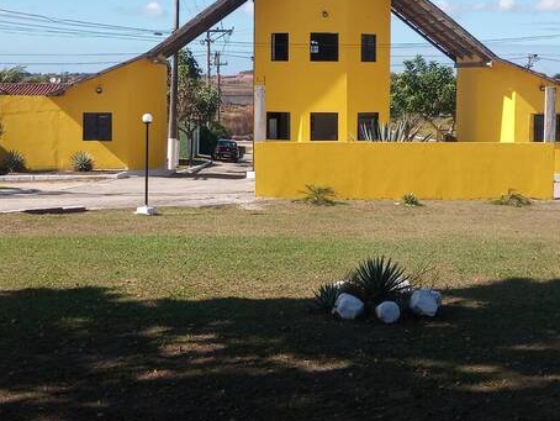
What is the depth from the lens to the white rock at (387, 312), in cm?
818.0
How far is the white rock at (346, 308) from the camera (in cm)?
832.8
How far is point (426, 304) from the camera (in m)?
8.36
